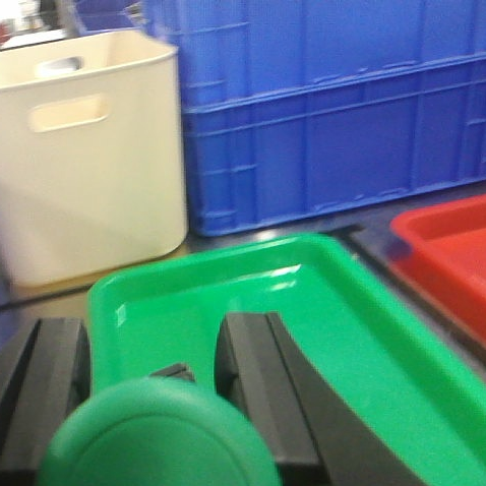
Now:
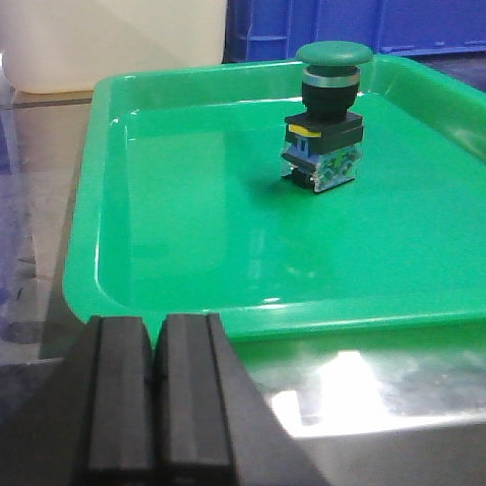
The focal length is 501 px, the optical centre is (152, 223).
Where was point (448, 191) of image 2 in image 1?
[367, 390]
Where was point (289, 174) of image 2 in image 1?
hidden
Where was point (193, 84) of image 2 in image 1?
[166, 277]
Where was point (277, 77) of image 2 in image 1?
[231, 263]
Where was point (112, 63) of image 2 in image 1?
[97, 255]
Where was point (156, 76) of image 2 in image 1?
[135, 275]
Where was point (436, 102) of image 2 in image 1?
[354, 289]
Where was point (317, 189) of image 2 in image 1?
hidden
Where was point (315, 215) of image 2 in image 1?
hidden
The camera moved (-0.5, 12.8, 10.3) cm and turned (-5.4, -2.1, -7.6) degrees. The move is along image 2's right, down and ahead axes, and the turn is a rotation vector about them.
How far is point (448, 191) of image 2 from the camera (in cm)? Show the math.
Same point in image 1: (367, 390)
Lens distortion: small
Corrected for the turn = (367, 390) rotated by (5.4, 2.1, 7.6) degrees = (362, 369)
Parallax in y = 369 - 191 = 178 px
Pixels from centre = 369 - 223 = 146 px
Depth = (focal length * move down - pixels from centre * move ahead) / parallax = (501 * 12.8 - 146 * 10.3) / 178 = (6412.8 - 1503.8) / 178 = 4909 / 178 = 27.6 cm
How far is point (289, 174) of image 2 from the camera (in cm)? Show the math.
Same point in image 1: hidden, so can't triangulate
Depth: about 29.8 cm
